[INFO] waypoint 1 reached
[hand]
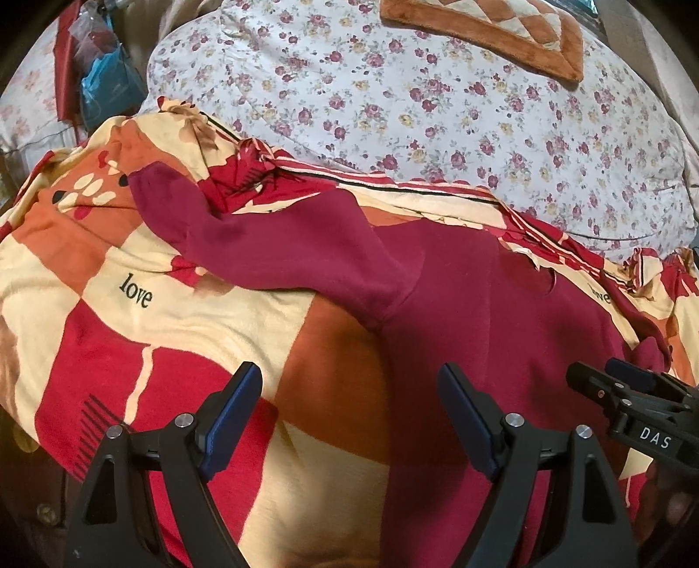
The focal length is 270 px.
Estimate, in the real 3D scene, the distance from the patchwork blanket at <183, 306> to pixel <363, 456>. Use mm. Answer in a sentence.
Pixel <363, 456> lies at a distance from the patchwork blanket at <183, 306> of about 199 mm.

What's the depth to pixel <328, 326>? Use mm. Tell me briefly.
The distance from the camera to pixel <328, 326> is 212 mm.

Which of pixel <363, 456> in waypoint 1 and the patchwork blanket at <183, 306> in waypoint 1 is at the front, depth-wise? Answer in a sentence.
Depth-wise, of pixel <363, 456> in waypoint 1 and the patchwork blanket at <183, 306> in waypoint 1, the nearer is pixel <363, 456> in waypoint 1.

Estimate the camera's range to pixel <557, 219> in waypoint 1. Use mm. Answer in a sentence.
From the look of it, pixel <557, 219> in waypoint 1 is 366 mm from the camera.

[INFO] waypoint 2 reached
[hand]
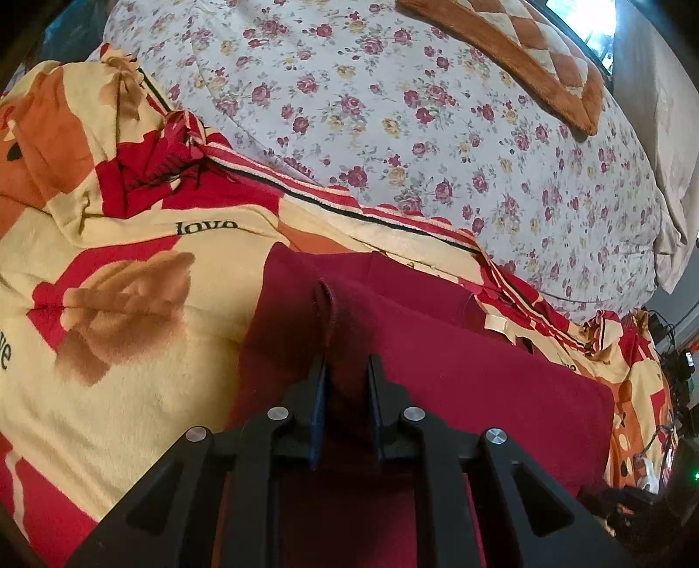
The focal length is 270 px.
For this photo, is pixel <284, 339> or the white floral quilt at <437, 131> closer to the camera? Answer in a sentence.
Out of pixel <284, 339> and the white floral quilt at <437, 131>, closest to the camera is pixel <284, 339>.

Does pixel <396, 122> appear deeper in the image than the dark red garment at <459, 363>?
Yes.

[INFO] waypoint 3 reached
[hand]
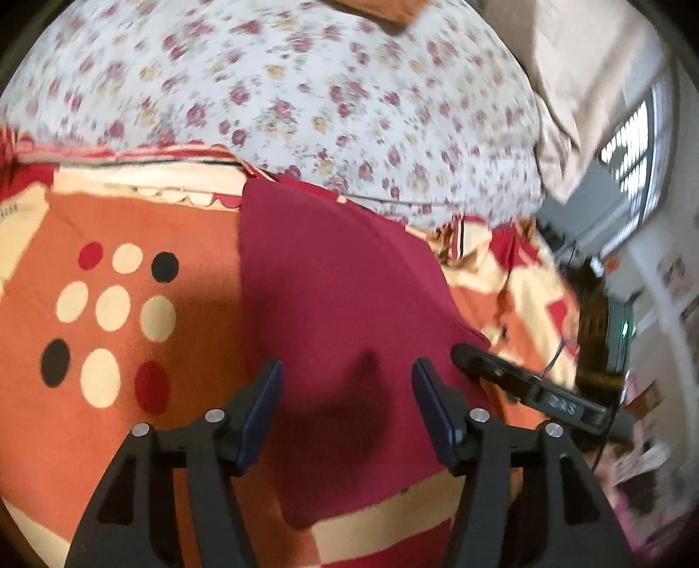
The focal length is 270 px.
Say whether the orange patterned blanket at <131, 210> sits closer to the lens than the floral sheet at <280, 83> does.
Yes.

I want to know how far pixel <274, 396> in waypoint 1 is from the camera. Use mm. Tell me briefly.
The depth of pixel <274, 396> in waypoint 1 is 164 mm.

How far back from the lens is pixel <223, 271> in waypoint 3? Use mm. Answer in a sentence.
From where the picture was taken, pixel <223, 271> in waypoint 3 is about 211 mm away.

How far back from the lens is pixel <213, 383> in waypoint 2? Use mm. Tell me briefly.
Pixel <213, 383> in waypoint 2 sits 121 mm from the camera.

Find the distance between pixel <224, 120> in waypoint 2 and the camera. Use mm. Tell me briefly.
The depth of pixel <224, 120> in waypoint 2 is 252 mm.

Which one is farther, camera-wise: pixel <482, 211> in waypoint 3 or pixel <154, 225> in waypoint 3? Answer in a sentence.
Of the pair pixel <482, 211> in waypoint 3 and pixel <154, 225> in waypoint 3, the one farther out is pixel <482, 211> in waypoint 3.

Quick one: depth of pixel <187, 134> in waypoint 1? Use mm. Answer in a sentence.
The distance between the lens and pixel <187, 134> in waypoint 1 is 323 mm.

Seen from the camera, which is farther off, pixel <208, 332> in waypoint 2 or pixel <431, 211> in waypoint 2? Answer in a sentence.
Of pixel <208, 332> in waypoint 2 and pixel <431, 211> in waypoint 2, the one farther from the camera is pixel <431, 211> in waypoint 2.

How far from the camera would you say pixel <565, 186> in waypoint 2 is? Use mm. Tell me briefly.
Pixel <565, 186> in waypoint 2 is at a depth of 328 mm.

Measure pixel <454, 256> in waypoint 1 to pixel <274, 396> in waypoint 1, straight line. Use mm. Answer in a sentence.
A straight line from pixel <454, 256> in waypoint 1 to pixel <274, 396> in waypoint 1 would be 213 mm long.

